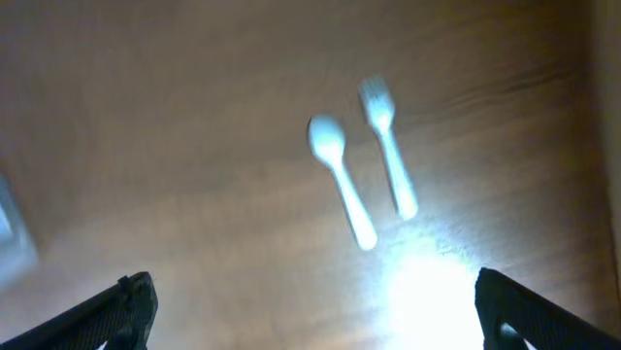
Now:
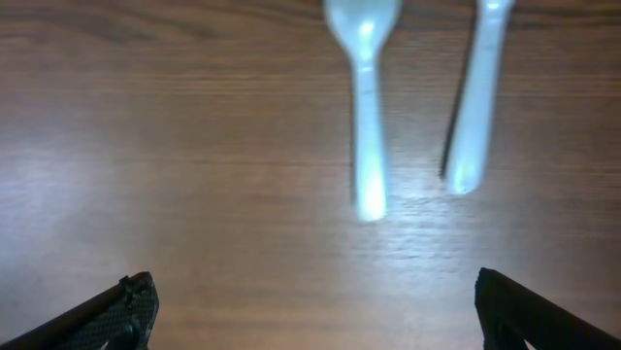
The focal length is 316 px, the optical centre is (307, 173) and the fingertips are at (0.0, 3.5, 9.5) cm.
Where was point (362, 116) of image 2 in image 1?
[345, 192]
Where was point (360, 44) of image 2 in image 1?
[332, 156]
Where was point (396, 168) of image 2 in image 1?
[373, 214]
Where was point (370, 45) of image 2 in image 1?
[337, 155]
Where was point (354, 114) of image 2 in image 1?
[340, 192]
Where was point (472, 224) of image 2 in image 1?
[427, 233]
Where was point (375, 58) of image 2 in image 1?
[342, 162]
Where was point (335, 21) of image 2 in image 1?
[316, 149]
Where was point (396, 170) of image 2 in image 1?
[373, 215]
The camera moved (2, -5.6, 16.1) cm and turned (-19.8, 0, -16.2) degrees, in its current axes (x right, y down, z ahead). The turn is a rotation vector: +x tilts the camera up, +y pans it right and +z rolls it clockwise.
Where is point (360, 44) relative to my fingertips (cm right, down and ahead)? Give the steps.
Same point in image 1: (332, 156)
Lens distortion: small
With the camera's turn undone = (332, 156) rotated by (19.8, 0, 16.2) degrees = (354, 50)
Parallax in x = 354 − 360 = -6 px, too small to triangulate
Depth ≈ 15.5 cm
Right of the camera = (x − centre x) × depth / focal length = (360 − 307) × 15.5 / 316 = 2.6 cm
Down from the camera = (y − centre y) × depth / focal length = (44 − 173) × 15.5 / 316 = -6.3 cm
Offset = (right, down, depth) − fingertips = (2.6, -6.3, 15.5) − (0.0, 3.5, 9.5) = (2.6, -9.8, 6.0) cm
Would closing now pinch that exact spot? no
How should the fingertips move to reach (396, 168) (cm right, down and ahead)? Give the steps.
Same point in image 1: (373, 214)
Lens distortion: small
With the camera's turn undone = (373, 214) rotated by (19.8, 0, 16.2) degrees = (375, 122)
Parallax in y = 122 − 168 = -46 px
Pixels from centre = 122 − 173 = -51 px
Depth = (focal length × move down − pixels from centre × move ahead) / parallax = (316 × (-5.6) − (-51) × 16.1) / (-46) = (-1769.6 − (-821.1)) / (-46) = -948.5 / (-46) = 20.6 cm
Right of the camera = (x − centre x) × depth / focal length = (396 − 307) × 20.6 / 316 = 5.8 cm
Down from the camera = (y − centre y) × depth / focal length = (168 − 173) × 20.6 / 316 = -0.3 cm
Offset = (right, down, depth) − fingertips = (5.8, -0.3, 20.6) − (0.0, 3.5, 9.5) = (5.8, -3.8, 11.1) cm
Would closing now pinch that exact spot? no
